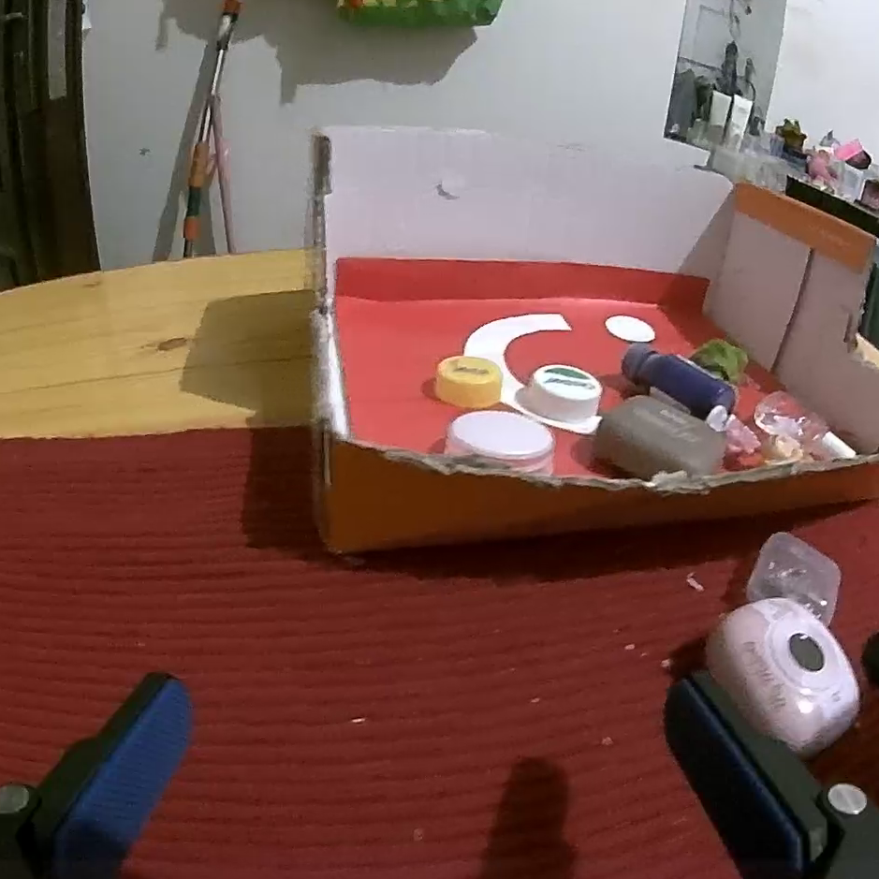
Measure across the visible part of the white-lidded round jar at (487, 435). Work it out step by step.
Real size ≈ 3.8 cm
Edge pixels: (447, 427), (553, 448)
Size in pixels = √((553 - 447)² + (448 - 427)²) = 108 px
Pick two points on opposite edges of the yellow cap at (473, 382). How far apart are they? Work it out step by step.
Real size ≈ 3.0 cm
Edge pixels: (433, 381), (503, 384)
Size in pixels = √((503 - 433)² + (384 - 381)²) = 70 px
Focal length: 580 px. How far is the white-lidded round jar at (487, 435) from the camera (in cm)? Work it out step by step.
Distance = focal length × real size / size in pixels = 580 × 3.8 / 108 = 20.4 cm
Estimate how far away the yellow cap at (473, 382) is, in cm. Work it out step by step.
Distance = focal length × real size / size in pixels = 580 × 3.0 / 70 = 24.9 cm
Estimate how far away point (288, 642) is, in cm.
15.6
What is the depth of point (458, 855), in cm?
11.6
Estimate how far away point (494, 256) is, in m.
0.321
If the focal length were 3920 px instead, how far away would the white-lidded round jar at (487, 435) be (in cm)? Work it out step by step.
Distance = focal length × real size / size in pixels = 3920 × 3.8 / 108 = 137.9 cm
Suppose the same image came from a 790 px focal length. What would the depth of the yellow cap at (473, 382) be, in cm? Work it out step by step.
Distance = focal length × real size / size in pixels = 790 × 3.0 / 70 = 33.9 cm
